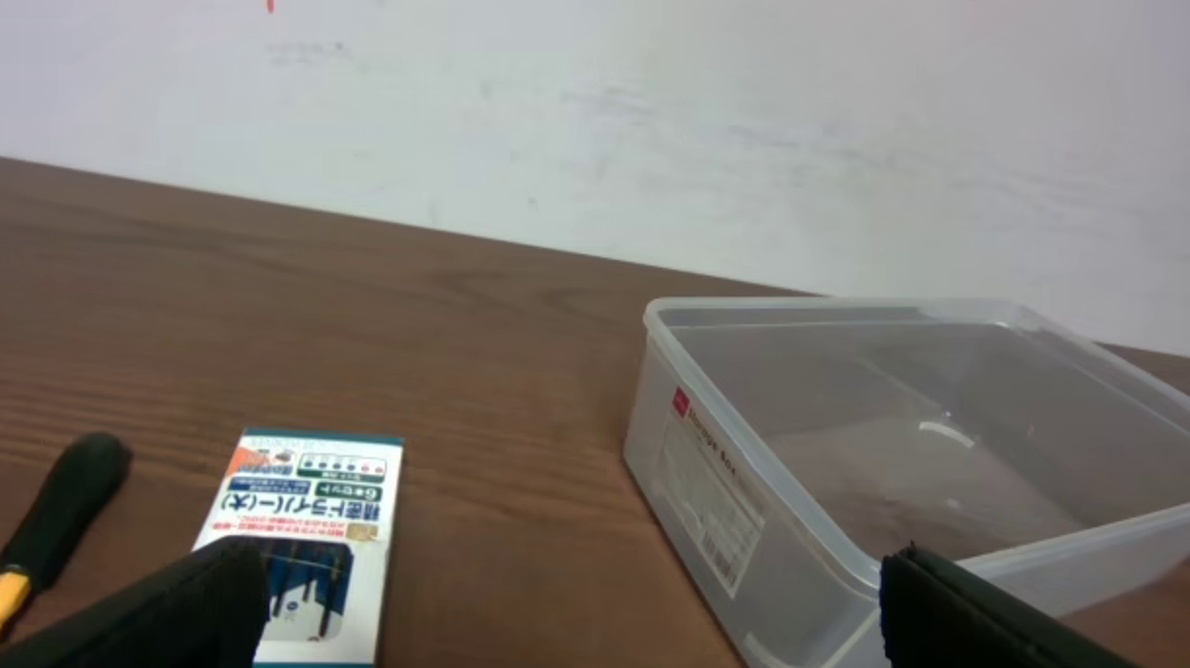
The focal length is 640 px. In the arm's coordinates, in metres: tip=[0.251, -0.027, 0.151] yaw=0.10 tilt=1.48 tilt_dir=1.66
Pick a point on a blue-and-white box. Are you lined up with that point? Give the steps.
Blue-and-white box: pixel (303, 557)
Spot straight below the gripper: below the image
Error right in the image ≈ -0.083 m
Error up in the image ≈ 0.109 m
Image right, in the arm's axes = (cos(yaw), sin(yaw)) = (cos(0.10), sin(0.10)) = (0.995, 0.100)
Image up, in the arm's axes = (-sin(yaw), cos(yaw)) = (-0.100, 0.995)
Move = error right × image right + error up × image up = -0.083 × (0.995, 0.100) + 0.109 × (-0.100, 0.995) = (-0.093, 0.100) m
Target = tip + move = (0.251, -0.027) + (-0.093, 0.100) = (0.158, 0.073) m
Length of the move = √((-0.093)² + 0.100²) = 0.137 m
Lined up (within 0.02 m)? 0.137 ≥ 0.02, so no
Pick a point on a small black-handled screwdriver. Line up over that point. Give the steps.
Small black-handled screwdriver: pixel (36, 532)
Spot straight below the gripper: below the image
Error right in the image ≈ -0.188 m
Error up in the image ≈ 0.110 m
Image right, in the arm's axes = (cos(yaw), sin(yaw)) = (cos(0.10), sin(0.10)) = (0.995, 0.100)
Image up, in the arm's axes = (-sin(yaw), cos(yaw)) = (-0.100, 0.995)
Move = error right × image right + error up × image up = -0.188 × (0.995, 0.100) + 0.110 × (-0.100, 0.995) = (-0.198, 0.091) m
Target = tip + move = (0.251, -0.027) + (-0.198, 0.091) = (0.053, 0.064) m
Length of the move = √((-0.198)² + 0.091²) = 0.218 m
Lined up already (within 0.02 m)? 0.218 ≥ 0.02, so no
